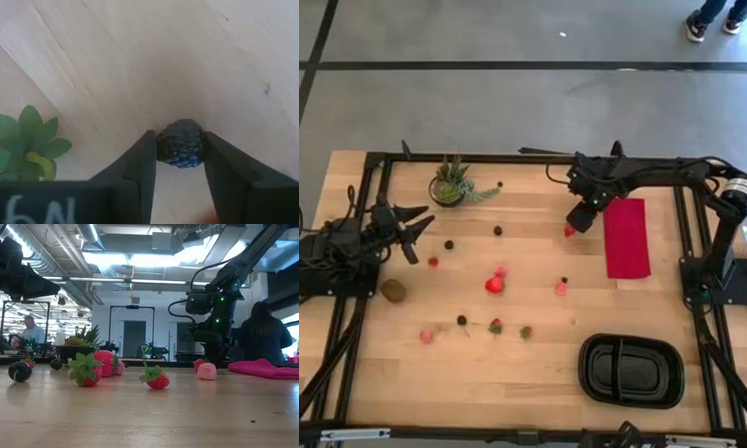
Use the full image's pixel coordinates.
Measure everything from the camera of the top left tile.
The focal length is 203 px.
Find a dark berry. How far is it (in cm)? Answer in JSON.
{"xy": [179, 143], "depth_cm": 9.3}
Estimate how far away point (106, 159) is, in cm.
10.5
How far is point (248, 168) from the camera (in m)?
0.068
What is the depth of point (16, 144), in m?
0.085
